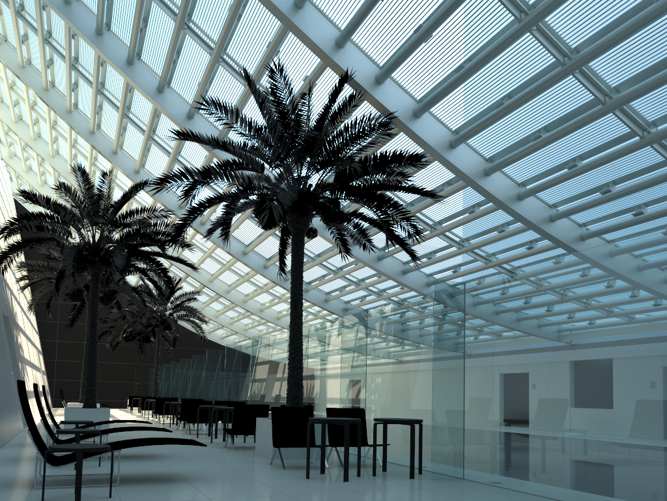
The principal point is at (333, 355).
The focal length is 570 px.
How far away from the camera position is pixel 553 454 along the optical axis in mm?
6173

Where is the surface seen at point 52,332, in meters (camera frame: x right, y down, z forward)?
(-17.81, -1.52, 35.99)

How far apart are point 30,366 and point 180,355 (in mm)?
17136

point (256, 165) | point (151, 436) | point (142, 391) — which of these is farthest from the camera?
point (142, 391)

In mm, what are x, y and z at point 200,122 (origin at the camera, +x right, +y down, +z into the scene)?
(-3605, -6337, 15444)

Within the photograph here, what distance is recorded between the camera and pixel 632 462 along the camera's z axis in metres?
5.31

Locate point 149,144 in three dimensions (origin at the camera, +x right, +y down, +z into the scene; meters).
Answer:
(-6.14, -7.06, 18.96)

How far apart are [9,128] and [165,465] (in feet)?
75.1

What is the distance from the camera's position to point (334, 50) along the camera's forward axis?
10349mm

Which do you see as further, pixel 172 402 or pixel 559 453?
pixel 172 402

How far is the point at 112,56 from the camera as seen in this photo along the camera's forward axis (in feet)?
47.8

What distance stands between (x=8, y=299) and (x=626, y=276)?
59.5ft

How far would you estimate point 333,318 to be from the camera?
88.6 feet

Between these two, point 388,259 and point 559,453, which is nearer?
point 559,453

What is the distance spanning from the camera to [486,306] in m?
7.32

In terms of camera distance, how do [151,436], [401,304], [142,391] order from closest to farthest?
[401,304] → [151,436] → [142,391]

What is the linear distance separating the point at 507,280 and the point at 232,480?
4.17 meters

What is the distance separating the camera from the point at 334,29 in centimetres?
1037

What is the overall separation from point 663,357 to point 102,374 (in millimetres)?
36762

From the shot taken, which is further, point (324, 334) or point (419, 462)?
point (324, 334)

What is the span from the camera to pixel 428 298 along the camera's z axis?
336 inches

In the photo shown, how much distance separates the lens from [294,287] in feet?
34.0

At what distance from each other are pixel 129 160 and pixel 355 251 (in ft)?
31.1
